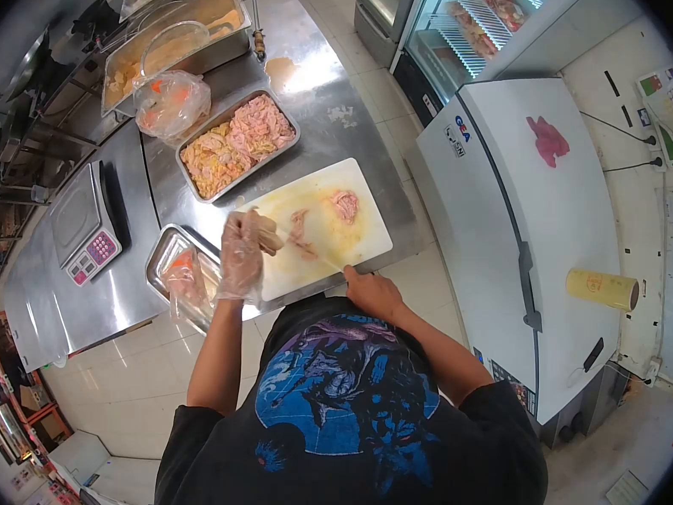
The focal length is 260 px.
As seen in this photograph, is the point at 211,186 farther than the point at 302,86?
No

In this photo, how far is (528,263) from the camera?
2.275 ft

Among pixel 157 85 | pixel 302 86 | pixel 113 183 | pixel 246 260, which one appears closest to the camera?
pixel 246 260

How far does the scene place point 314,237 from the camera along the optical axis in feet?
2.049

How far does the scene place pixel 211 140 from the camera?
1.895 ft

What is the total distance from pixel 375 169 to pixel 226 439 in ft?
2.073

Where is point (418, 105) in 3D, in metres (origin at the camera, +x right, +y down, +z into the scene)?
(0.489, -0.864, 1.309)

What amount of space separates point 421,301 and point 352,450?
1451mm

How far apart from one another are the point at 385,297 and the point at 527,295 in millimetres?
597

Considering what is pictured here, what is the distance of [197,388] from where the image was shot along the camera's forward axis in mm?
356

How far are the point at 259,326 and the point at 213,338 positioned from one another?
1188 mm

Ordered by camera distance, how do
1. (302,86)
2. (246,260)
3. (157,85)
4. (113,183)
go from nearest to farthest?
(246,260)
(157,85)
(113,183)
(302,86)

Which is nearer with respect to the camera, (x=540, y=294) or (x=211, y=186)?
(x=211, y=186)

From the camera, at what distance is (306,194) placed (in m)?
0.620

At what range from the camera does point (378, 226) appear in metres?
0.625

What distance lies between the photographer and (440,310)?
153.4cm

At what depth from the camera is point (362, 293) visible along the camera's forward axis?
534 mm

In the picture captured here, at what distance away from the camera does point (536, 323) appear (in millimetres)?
722

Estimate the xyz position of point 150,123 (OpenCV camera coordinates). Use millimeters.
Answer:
(-486, -347, 500)

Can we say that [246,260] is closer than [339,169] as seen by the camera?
Yes

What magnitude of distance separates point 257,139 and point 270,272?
1.099 feet

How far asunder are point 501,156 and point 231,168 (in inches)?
30.69

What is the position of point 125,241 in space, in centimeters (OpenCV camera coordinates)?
(-67.7, -4.2, 63.9)
